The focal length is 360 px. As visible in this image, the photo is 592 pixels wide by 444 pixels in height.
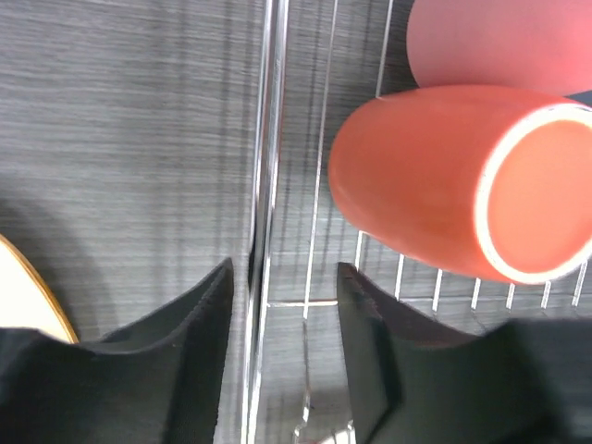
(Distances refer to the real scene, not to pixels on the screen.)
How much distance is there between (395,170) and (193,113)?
0.12 m

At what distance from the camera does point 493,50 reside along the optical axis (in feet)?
0.48

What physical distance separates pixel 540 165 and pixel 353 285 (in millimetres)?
67

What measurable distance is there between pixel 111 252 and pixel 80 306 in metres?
0.04

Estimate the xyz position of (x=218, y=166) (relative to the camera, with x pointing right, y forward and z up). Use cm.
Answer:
(-4.6, 21.2, 3.4)

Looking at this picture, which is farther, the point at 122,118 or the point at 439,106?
the point at 122,118

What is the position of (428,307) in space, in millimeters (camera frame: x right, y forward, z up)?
(99, 272, -63)

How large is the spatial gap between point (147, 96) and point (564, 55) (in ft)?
0.62

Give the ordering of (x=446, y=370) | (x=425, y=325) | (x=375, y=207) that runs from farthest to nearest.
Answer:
(x=375, y=207) > (x=425, y=325) > (x=446, y=370)

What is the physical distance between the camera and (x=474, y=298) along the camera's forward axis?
0.917 ft

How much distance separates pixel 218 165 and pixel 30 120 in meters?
0.10

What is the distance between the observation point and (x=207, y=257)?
0.737 feet

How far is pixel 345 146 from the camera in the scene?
0.584 ft

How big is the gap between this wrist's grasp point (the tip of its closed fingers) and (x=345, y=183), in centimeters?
5.4

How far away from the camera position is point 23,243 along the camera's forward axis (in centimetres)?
19.9

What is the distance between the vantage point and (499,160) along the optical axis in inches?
4.07

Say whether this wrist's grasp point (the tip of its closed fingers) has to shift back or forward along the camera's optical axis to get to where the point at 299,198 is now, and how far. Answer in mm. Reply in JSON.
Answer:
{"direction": "forward", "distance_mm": 79}

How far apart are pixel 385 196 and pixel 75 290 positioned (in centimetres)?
18.6

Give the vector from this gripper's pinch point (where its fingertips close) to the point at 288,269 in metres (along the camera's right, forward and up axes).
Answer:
(-0.002, 0.089, -0.012)

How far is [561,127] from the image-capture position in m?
0.10

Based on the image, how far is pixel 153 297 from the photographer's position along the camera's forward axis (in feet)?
0.73

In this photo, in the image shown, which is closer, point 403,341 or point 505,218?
point 403,341

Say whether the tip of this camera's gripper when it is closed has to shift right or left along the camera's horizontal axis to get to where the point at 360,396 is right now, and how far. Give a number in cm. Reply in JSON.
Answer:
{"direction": "right", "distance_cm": 2.1}

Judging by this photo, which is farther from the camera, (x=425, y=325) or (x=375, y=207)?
(x=375, y=207)

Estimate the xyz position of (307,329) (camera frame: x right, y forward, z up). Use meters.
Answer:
(0.007, 0.253, -0.074)

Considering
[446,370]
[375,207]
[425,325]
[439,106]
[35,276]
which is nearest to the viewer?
[446,370]

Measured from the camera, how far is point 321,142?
0.22 metres
